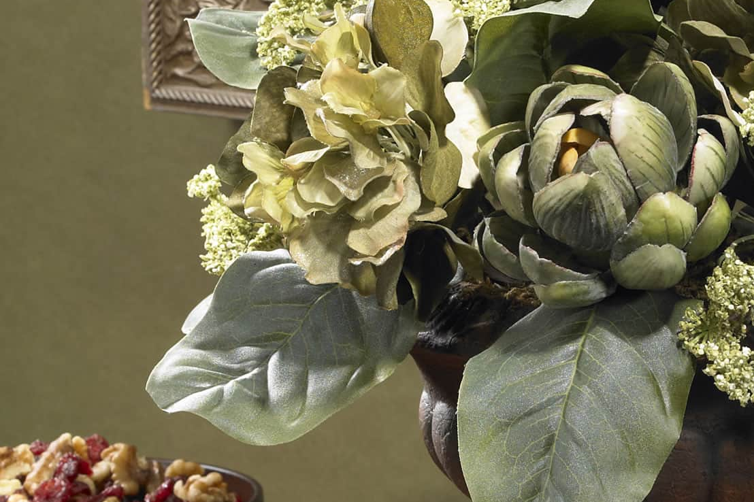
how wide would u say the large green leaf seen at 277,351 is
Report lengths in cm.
8.3 cm
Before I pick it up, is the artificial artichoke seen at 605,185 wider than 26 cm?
no
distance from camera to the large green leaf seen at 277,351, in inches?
46.8 in
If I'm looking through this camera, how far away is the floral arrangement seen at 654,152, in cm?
108.1 cm
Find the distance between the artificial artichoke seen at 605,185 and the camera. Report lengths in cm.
107.1 cm
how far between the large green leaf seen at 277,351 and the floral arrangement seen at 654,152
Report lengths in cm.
21.5 cm
